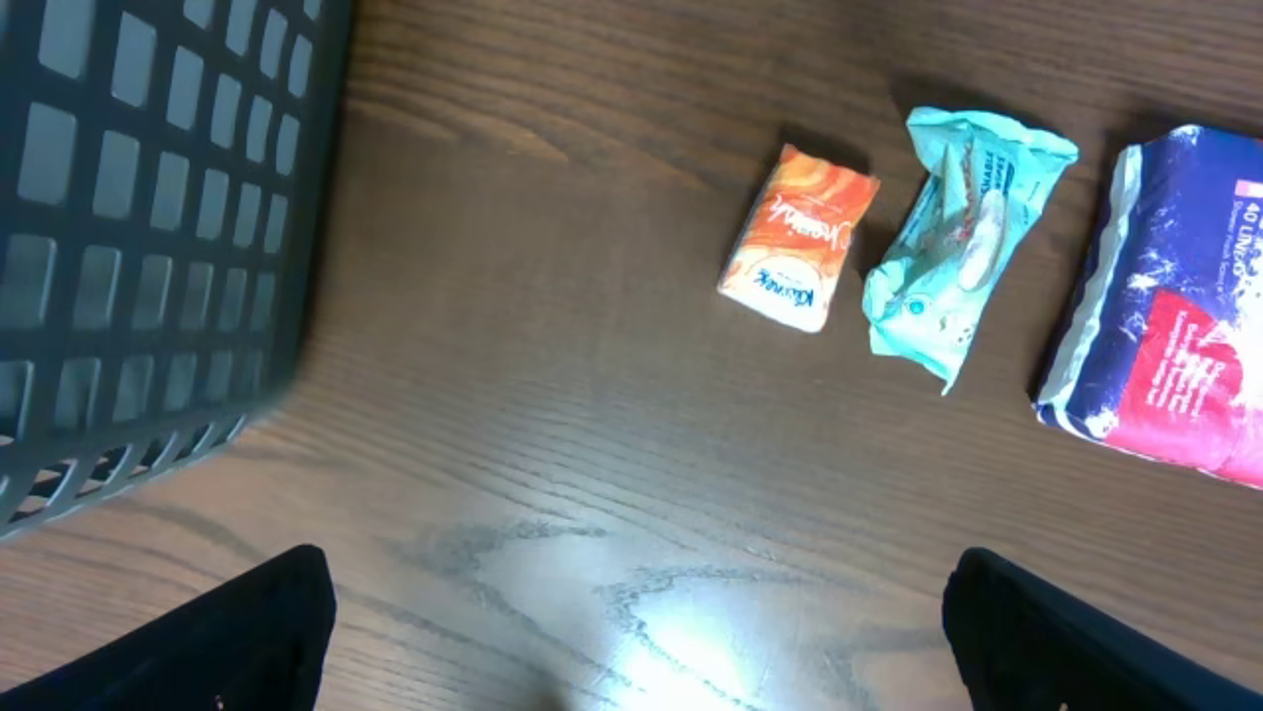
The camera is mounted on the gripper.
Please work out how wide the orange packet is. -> Roughly 0.046 m.
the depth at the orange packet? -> Roughly 0.284 m.
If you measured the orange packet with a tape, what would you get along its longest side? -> Roughly 0.074 m.
